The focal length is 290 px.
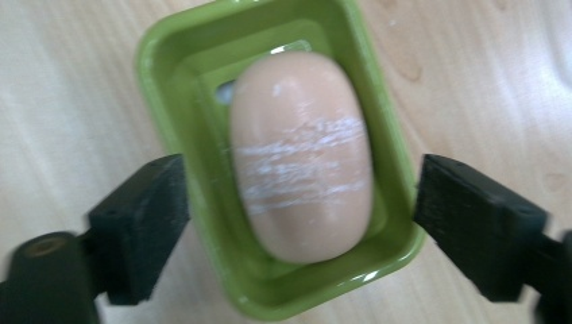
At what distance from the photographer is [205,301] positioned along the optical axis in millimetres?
152

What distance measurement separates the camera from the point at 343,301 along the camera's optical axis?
0.16 meters

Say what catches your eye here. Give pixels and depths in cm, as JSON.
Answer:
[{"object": "soap dish", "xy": [270, 270], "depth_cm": 14.0}]

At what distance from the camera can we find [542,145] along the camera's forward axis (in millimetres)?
170

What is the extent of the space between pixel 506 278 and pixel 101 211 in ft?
0.30

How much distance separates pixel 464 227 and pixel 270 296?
0.08 meters

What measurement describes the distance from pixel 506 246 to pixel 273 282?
9.7 centimetres

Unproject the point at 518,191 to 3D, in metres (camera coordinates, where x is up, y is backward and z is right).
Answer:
(-0.017, -0.170, 0.136)

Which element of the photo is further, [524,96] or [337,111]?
[524,96]

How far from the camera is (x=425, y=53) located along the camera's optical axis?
0.523 feet

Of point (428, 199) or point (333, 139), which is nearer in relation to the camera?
point (428, 199)

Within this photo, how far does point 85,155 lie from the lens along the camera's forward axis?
14.1 centimetres

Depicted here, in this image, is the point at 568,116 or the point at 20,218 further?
the point at 568,116

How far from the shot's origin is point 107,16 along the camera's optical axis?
0.456ft

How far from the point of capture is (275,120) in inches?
4.64

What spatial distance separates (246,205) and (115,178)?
0.07 metres

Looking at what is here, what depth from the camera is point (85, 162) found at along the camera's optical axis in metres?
0.14

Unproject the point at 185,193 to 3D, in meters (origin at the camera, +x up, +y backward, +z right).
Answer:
(-0.010, -0.094, -0.032)
